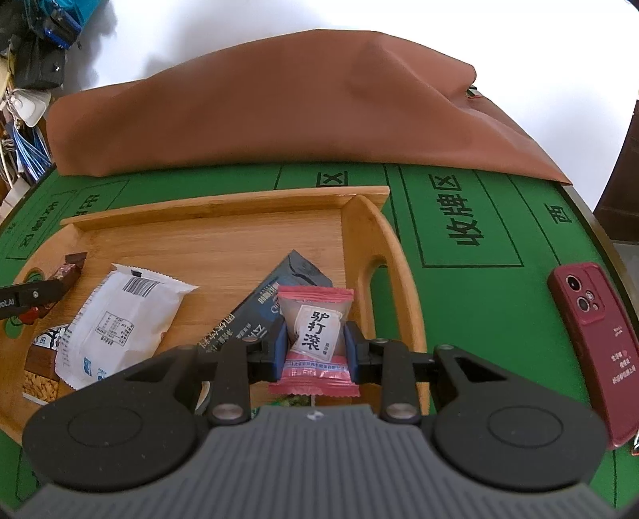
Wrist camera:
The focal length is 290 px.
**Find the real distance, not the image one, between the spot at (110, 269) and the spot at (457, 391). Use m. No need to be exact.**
approx. 0.29 m

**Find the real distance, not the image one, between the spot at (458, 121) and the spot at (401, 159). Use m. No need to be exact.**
approx. 0.09 m

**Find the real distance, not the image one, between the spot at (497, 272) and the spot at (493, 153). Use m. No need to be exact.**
approx. 0.17 m

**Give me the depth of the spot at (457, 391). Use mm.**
approx. 62 mm

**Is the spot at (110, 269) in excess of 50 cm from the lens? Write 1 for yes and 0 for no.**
0

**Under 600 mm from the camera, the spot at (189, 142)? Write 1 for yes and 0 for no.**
1

